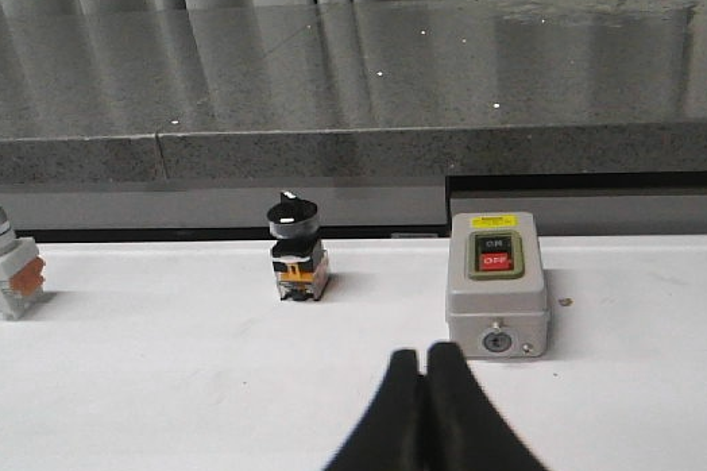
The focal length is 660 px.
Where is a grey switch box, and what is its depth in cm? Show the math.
Position in the image: (498, 281)
Edge pixels: (447, 286), (547, 286)
Apparent span = 547 - 447 = 100 px
Real span: about 5.7 cm
Distance = focal length * real span / apparent span = 660 * 5.7 / 100 = 37.6 cm
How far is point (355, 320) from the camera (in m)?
0.444
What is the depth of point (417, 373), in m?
0.100
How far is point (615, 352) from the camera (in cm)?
39.7
